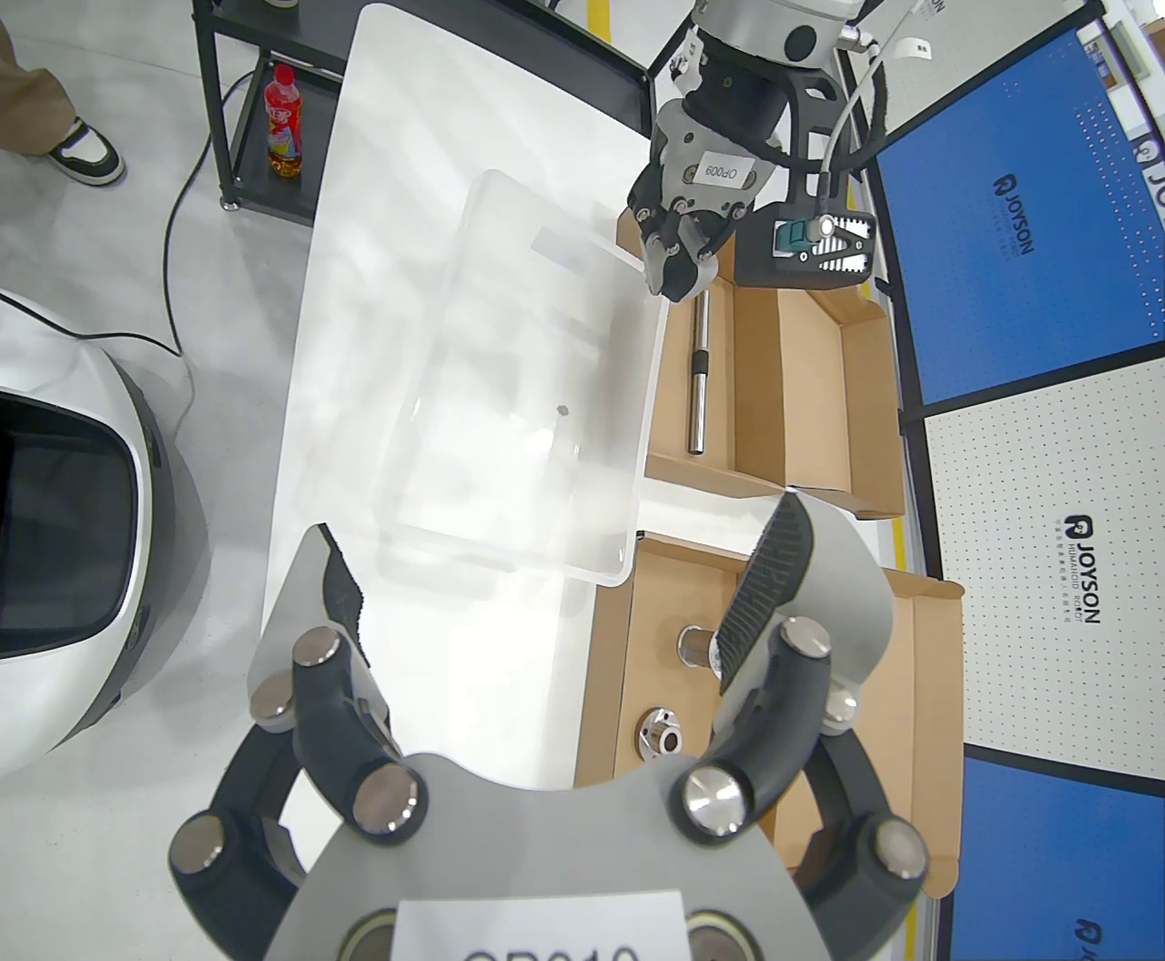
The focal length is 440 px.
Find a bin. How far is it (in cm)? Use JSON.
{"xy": [508, 410], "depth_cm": 41.0}
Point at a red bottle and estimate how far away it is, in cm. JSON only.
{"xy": [282, 118], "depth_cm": 76.3}
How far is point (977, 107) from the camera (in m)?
1.147
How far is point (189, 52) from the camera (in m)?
0.858
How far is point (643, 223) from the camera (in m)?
0.311
